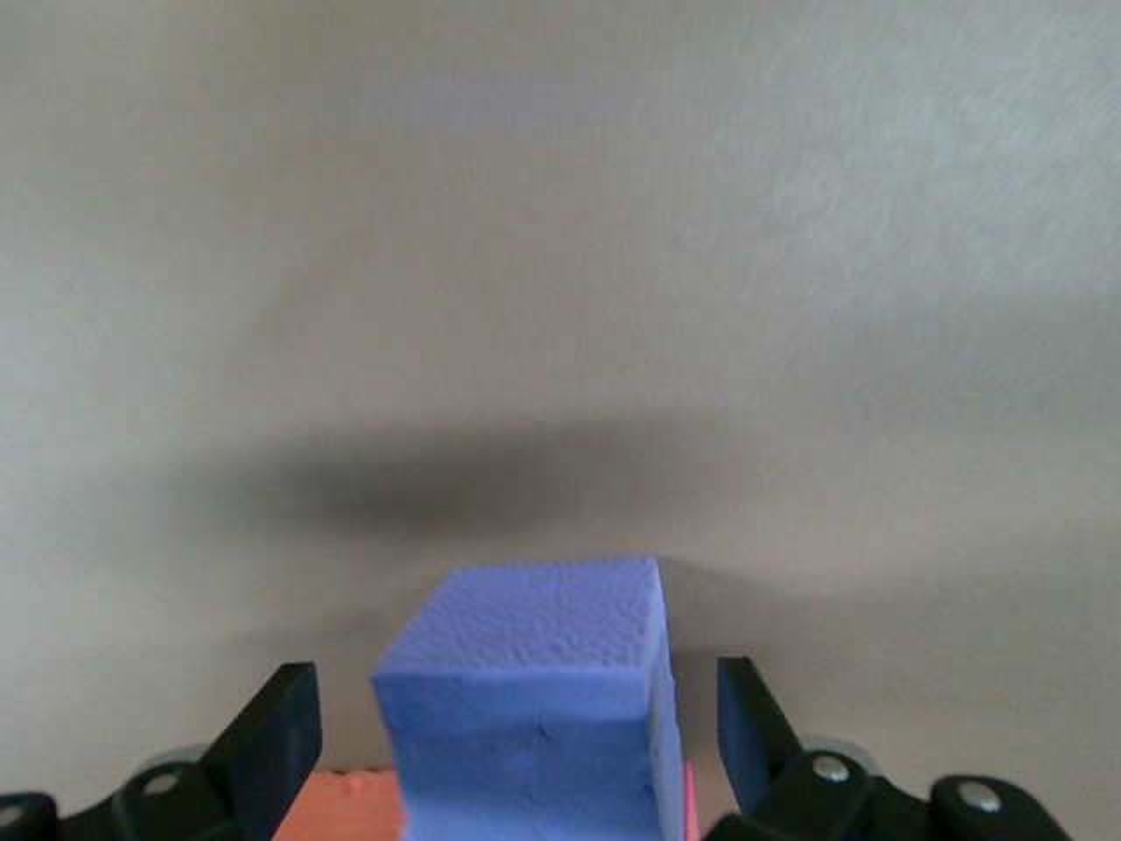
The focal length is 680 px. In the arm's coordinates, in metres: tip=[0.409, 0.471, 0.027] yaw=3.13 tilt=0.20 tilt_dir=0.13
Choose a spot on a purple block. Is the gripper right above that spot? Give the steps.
Purple block: pixel (522, 691)
Where the gripper would land: (520, 670)
Error right in the image: about 0.009 m
Error up in the image: about 0.014 m, ignoring height (the point only appears below the landing spot because of the viewpoint)
Image right, in the arm's axes = (cos(yaw), sin(yaw)) = (cos(3.13), sin(3.13)) = (-1.000, 0.012)
Image up, in the arm's axes = (-sin(yaw), cos(yaw)) = (-0.012, -1.000)
Move = error right * image right + error up * image up = 0.009 * (-1.000, 0.012) + 0.014 * (-0.012, -1.000) = (-0.009, -0.014) m
New position = tip + move = (0.409, 0.471) + (-0.009, -0.014) = (0.400, 0.457) m
Distance to move = sqrt((-0.009)^2 + (-0.014)^2) = 0.017 m
Lined up (within 0.02 m)? 0.017 < 0.02, so yes
